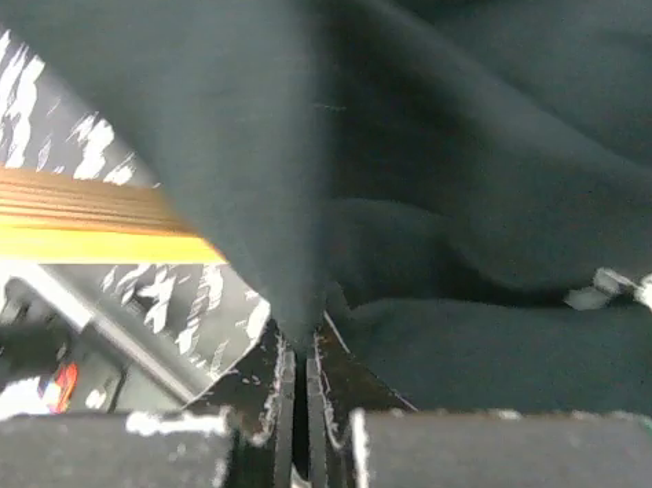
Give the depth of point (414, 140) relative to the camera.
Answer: 26.8 cm
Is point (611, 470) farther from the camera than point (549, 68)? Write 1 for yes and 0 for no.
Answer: 0
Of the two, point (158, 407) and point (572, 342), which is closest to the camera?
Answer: point (572, 342)
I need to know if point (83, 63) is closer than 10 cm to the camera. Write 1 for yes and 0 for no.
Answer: 0
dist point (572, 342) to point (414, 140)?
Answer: 12.1 cm
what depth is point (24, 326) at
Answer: 47.8 cm
